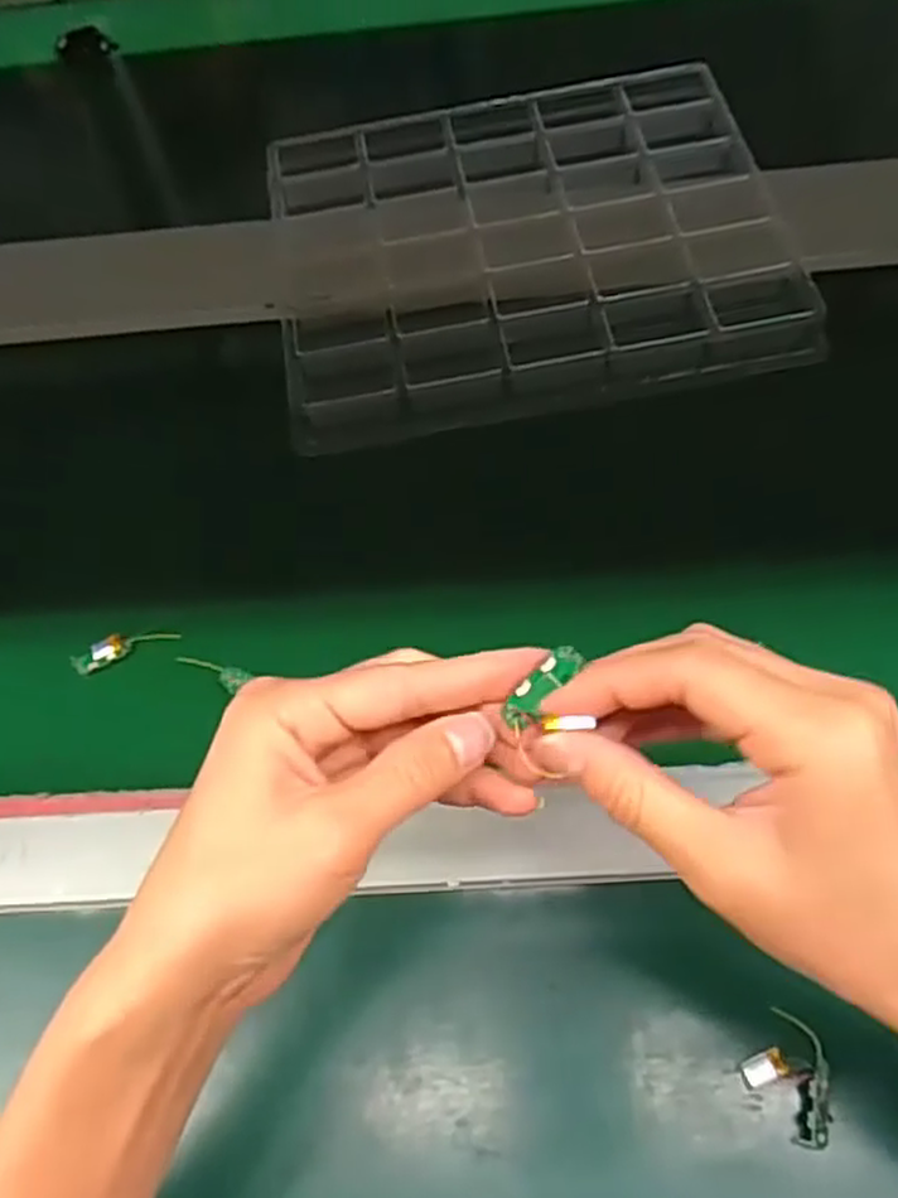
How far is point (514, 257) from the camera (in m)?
0.534
